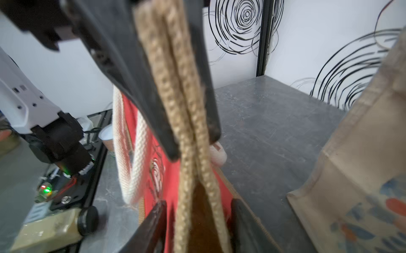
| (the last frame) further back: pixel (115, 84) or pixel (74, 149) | Pixel (74, 149). |
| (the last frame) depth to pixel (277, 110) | 47.0 cm. |
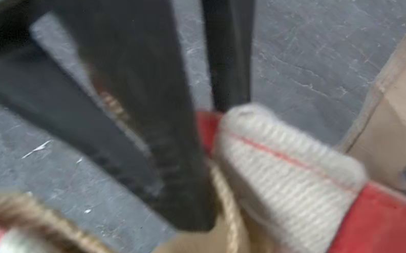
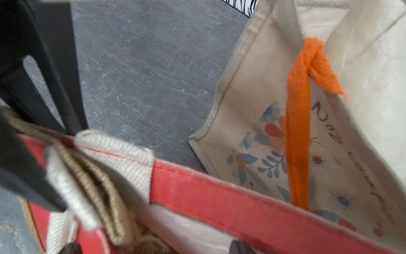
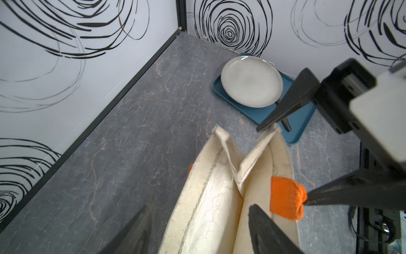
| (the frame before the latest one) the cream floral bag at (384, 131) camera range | 24.6 cm. |
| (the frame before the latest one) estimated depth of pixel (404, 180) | 24.4 cm. |
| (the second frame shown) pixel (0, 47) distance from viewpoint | 8.7 cm. |
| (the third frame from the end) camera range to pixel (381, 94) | 23.7 cm. |
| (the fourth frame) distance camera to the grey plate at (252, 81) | 48.5 cm. |
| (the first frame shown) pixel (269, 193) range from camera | 27.4 cm. |
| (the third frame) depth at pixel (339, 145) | 20.3 cm. |
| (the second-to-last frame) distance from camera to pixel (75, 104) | 9.1 cm. |
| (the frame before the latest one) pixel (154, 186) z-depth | 10.2 cm. |
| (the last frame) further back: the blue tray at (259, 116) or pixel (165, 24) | Pixel (165, 24). |
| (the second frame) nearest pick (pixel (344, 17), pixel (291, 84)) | Pixel (291, 84). |
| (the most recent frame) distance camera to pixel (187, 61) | 53.0 cm. |
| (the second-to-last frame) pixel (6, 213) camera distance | 25.1 cm. |
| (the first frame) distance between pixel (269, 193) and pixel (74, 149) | 43.9 cm. |
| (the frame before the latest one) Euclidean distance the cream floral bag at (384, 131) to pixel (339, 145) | 7.3 cm. |
